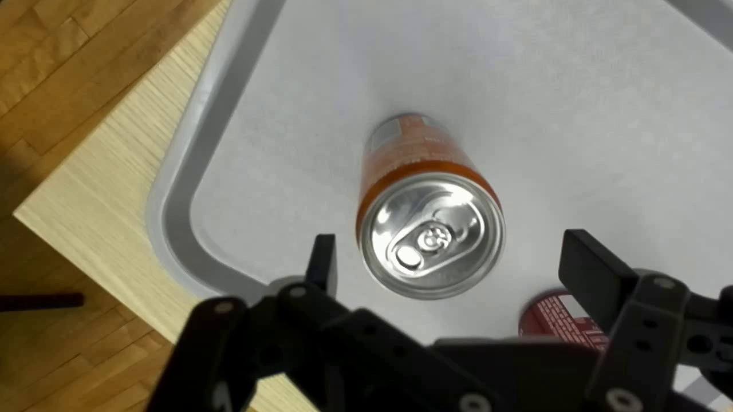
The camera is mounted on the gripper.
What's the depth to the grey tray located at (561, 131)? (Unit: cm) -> Roughly 24.2 centimeters.
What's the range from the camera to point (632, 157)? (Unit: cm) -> Roughly 24.7 centimeters.
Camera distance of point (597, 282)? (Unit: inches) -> Roughly 5.2 inches.
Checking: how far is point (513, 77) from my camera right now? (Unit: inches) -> Roughly 9.1 inches.
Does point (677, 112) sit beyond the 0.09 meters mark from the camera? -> Yes.
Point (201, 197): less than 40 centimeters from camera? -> Yes.
